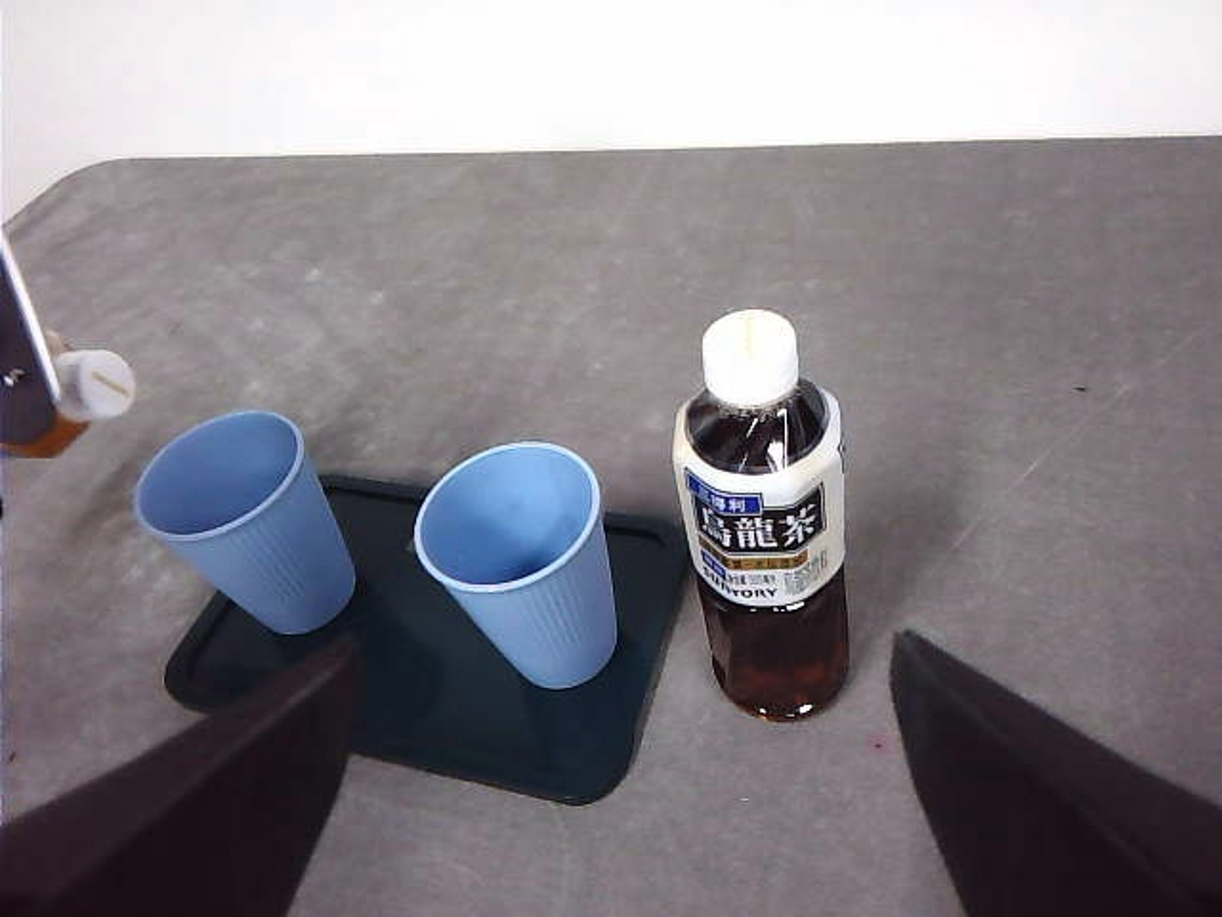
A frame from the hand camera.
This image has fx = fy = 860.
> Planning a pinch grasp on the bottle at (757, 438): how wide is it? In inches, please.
2.2
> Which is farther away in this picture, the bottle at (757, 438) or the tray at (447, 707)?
tray
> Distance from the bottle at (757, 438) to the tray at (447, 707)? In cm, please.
23.7
